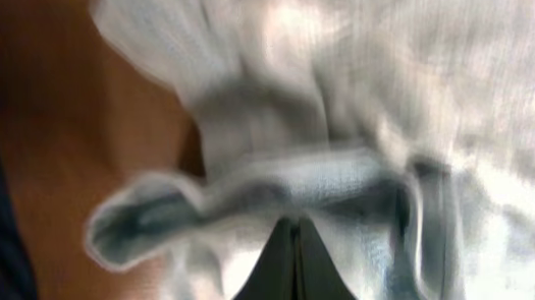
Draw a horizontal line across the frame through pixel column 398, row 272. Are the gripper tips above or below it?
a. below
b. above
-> b
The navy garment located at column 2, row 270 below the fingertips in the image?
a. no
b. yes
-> b
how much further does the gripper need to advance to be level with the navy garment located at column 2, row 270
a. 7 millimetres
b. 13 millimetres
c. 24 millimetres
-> c
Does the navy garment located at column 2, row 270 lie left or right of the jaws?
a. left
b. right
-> a
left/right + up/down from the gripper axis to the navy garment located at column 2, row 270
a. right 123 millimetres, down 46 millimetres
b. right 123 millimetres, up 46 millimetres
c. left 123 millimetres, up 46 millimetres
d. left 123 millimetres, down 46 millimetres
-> d
